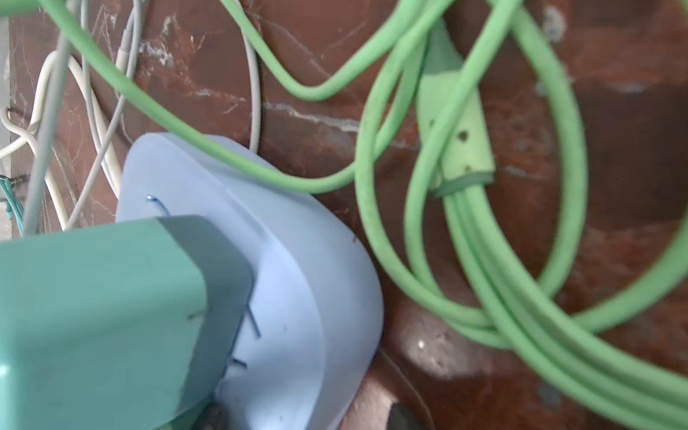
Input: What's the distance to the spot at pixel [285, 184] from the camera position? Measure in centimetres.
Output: Close to 9.3 cm.
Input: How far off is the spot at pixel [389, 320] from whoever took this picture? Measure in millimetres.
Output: 98 mm.
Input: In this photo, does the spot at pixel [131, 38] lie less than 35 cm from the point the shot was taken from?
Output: Yep.
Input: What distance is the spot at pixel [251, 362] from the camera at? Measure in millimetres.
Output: 84 mm or so.
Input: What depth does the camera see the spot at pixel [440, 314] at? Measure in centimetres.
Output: Maybe 7.7 cm.
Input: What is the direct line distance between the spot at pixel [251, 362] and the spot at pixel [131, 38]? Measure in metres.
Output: Just about 0.164 m.
